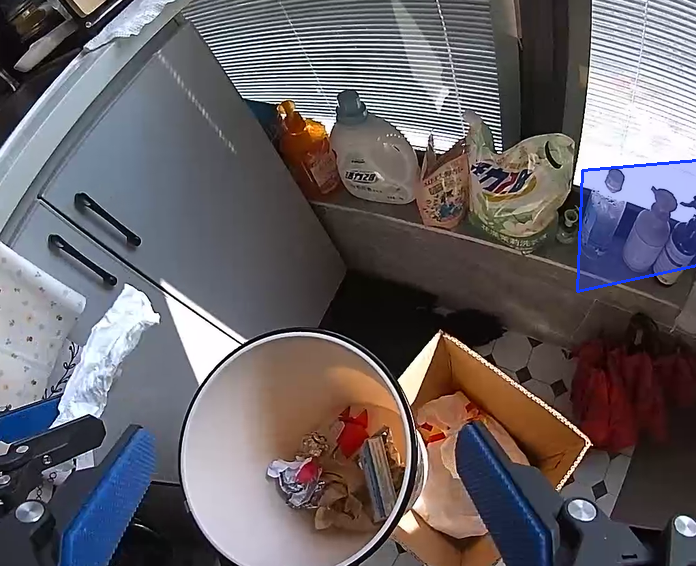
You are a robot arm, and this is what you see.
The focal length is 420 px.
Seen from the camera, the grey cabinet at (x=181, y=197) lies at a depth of 589 mm.
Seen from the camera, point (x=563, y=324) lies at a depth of 868 mm.
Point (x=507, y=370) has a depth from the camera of 1001 mm.
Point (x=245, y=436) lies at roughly 467 mm from the camera.
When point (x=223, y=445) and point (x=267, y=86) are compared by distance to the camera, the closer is point (x=223, y=445).
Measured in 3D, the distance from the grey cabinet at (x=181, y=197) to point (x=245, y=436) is 361 mm.
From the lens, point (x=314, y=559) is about 341 mm away.
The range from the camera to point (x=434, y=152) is 718 mm.
